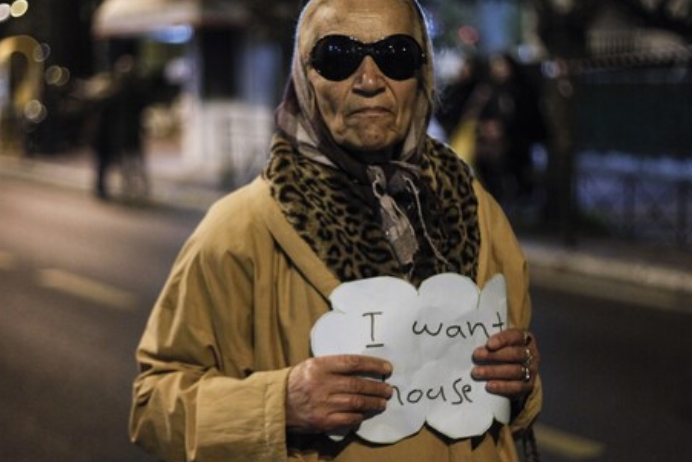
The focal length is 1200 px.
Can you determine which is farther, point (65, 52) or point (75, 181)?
point (65, 52)

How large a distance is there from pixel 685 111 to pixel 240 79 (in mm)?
9828

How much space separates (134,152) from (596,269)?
937 centimetres

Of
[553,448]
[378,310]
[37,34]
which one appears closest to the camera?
[378,310]

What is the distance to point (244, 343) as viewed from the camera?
2.05 meters

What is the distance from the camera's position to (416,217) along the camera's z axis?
2.10 meters

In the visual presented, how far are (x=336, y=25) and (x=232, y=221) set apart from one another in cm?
39

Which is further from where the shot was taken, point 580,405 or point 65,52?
point 65,52

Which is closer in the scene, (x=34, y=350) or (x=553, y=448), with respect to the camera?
(x=553, y=448)

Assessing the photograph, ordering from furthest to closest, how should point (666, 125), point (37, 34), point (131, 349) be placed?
point (37, 34), point (666, 125), point (131, 349)

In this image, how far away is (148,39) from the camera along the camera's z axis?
1559 inches

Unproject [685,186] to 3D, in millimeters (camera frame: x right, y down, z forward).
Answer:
(3593, -471, 12610)

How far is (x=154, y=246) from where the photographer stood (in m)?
13.0

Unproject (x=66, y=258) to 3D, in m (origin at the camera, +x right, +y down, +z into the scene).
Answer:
(-2.80, 0.28, 12.04)

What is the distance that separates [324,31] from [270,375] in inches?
23.8

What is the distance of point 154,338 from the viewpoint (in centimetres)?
210

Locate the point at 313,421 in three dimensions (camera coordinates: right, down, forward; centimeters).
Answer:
(-5, 30, 190)

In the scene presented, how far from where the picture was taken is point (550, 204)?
13.6 metres

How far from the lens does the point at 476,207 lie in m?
2.18

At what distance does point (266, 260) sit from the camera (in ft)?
6.60

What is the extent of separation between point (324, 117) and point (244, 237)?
0.86ft

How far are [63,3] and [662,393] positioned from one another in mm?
25980

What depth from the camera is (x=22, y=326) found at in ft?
28.9
